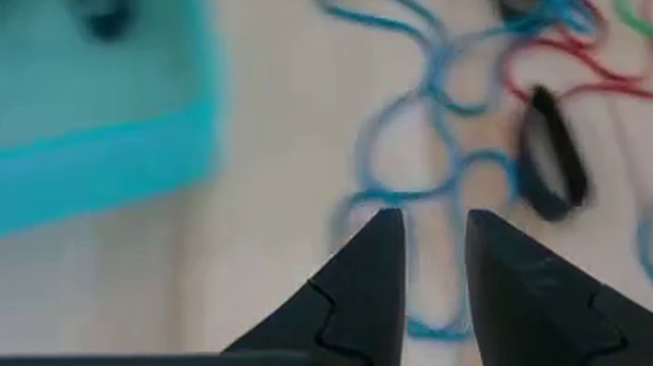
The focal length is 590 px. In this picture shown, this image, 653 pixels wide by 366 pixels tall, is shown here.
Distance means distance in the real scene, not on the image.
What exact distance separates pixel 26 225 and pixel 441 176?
0.158 meters

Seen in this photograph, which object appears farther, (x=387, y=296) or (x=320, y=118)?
(x=320, y=118)

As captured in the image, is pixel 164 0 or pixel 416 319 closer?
pixel 416 319

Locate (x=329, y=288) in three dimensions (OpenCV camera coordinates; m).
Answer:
(0.001, 0.013, 0.074)

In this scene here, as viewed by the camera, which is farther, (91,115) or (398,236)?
(91,115)

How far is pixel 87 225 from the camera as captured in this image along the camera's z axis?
23.0 cm

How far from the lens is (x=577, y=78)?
0.854ft

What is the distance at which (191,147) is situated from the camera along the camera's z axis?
7.98 inches

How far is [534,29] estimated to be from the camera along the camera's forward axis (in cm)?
26.9

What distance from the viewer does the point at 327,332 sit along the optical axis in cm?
6.4

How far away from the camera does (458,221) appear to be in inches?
9.18

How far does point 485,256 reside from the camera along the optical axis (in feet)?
0.292

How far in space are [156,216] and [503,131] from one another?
146 millimetres

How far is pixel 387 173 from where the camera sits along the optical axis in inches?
9.46

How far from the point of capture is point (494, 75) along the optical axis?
0.852ft

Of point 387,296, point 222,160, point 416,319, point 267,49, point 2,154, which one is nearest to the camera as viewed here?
point 387,296

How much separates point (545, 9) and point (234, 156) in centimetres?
16.3

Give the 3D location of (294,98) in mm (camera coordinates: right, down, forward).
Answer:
(-13, -36, 252)

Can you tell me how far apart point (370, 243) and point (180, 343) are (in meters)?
0.145

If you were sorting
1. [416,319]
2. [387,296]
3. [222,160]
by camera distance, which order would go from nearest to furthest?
1. [387,296]
2. [416,319]
3. [222,160]

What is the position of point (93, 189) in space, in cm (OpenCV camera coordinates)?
(-8.0, 0.2, 21.3)

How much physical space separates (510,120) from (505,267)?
0.184 m

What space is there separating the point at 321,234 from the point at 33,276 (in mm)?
104
